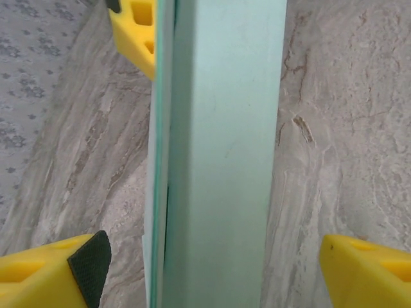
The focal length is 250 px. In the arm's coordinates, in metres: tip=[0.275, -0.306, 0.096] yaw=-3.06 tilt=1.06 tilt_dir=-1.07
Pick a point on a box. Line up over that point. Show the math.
Box: pixel (218, 160)
Where the gripper would land: (290, 261)
Offset right in the image ≈ 0.020 m, after correcting for the viewing angle (in raw pixels, the point is left of the landing spot)
Offset up in the image ≈ 0.021 m
Image right, in the arm's axes = (cos(yaw), sin(yaw)) = (cos(-3.06), sin(-3.06)) = (-0.997, -0.082)
Image up, in the arm's axes = (-sin(yaw), cos(yaw)) = (0.082, -0.997)
Move = offset right × image right + offset up × image up = 0.020 × (-0.997, -0.082) + 0.021 × (0.082, -0.997) = (-0.018, -0.023) m
Target = tip + move = (0.275, -0.306) + (-0.018, -0.023) = (0.257, -0.329) m
Length of the move = √((-0.018)² + (-0.023)²) = 0.029 m
Lined up already (within 0.02 m)? 0.029 ≥ 0.02, so no
